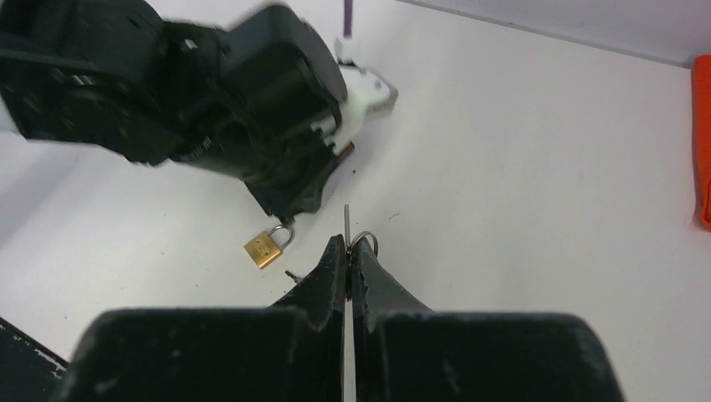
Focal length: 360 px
Please report the distance between the fingertips and the small brass padlock. Reply in plain English.

Around 30.2 cm, I'd say.

